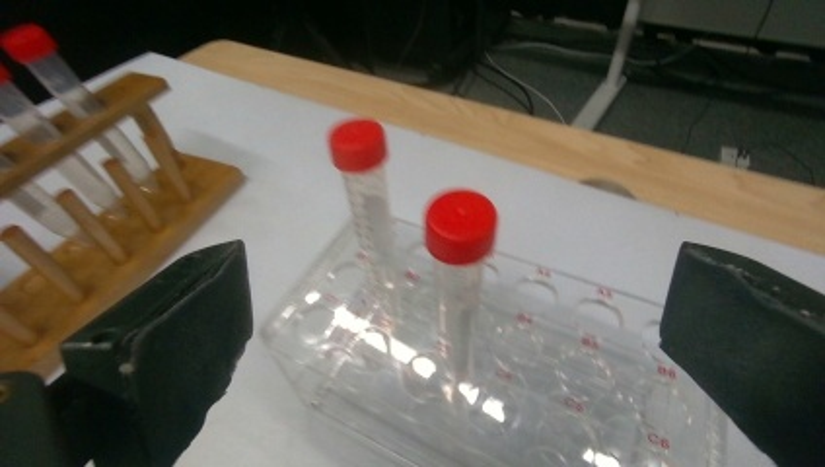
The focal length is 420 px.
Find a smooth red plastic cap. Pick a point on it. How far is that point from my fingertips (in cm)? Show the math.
Where the fingertips would meet: at (445, 257), depth ≈ 11.2 cm
Smooth red plastic cap: at (462, 218), depth ≈ 11.7 cm
Forward = object depth − fingertip depth = 11.7 − 11.2 = 0.5 cm
Right of the fingertips ≈ 0.5 cm
Down from the fingertips ≈ -1.0 cm
Total distance = √(forward² + right² + down²) = √(0.5² + 0.5² + (-1.0)²) = 1.2 cm
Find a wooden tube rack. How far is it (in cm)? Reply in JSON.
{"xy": [80, 277], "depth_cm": 26.0}
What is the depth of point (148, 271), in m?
0.27
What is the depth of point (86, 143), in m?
0.25
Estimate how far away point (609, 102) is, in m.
1.45
